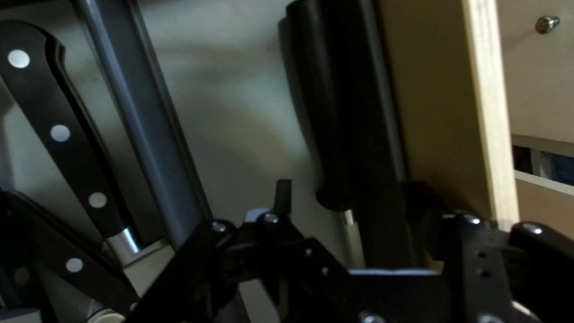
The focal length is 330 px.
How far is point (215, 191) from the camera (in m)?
0.192
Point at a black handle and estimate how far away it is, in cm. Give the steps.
Position in the image: (32, 73)
Edges: (16, 21), (98, 230)
Size in pixels = sqrt((98 - 16)**2 + (230 - 21)**2) = 225 px
Real size ~ 9.6 cm
Depth = focal length * real size / size in pixels = 330 * 9.6 / 225 = 14.1 cm
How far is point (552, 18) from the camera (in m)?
0.566
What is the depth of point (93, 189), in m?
0.154
